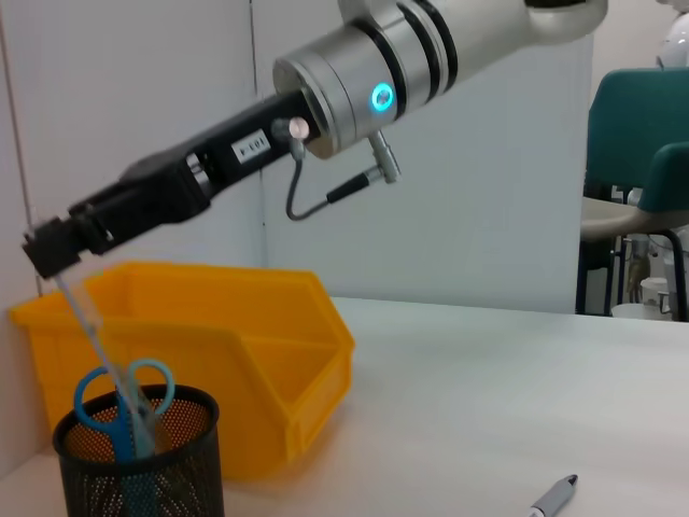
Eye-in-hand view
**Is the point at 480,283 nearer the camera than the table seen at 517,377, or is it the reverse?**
the table seen at 517,377

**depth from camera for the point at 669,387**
22.8 inches

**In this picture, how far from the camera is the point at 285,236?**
34.9 inches

